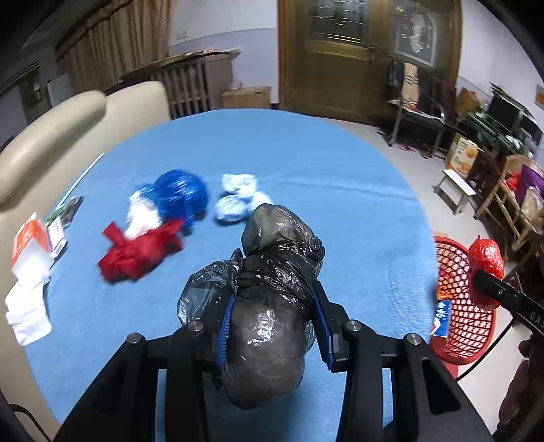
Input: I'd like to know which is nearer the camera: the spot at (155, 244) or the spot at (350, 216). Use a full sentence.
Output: Between the spot at (155, 244) and the spot at (350, 216), the one more in the foreground is the spot at (155, 244).
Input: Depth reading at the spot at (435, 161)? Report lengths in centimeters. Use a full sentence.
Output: The spot at (435, 161) lies at roughly 168.5 centimeters from the camera.
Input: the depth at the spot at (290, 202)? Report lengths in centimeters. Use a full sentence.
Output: Seen from the camera, the spot at (290, 202) lies at a depth of 29.4 centimeters.
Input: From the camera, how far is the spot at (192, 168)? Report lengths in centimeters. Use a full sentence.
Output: Measured from the camera, the spot at (192, 168) is 36.8 centimeters away.
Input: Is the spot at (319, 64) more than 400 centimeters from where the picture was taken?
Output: no
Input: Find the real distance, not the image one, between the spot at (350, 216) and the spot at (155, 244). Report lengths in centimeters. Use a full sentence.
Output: The Euclidean distance from the spot at (350, 216) to the spot at (155, 244) measures 25.2 centimeters.
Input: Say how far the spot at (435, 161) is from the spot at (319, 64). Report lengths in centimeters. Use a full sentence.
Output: The direct distance between the spot at (435, 161) and the spot at (319, 64) works out to 169.6 centimeters.
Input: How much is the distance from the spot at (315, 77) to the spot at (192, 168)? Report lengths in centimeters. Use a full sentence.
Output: Taking depth into account, the spot at (315, 77) and the spot at (192, 168) are 237.1 centimeters apart.
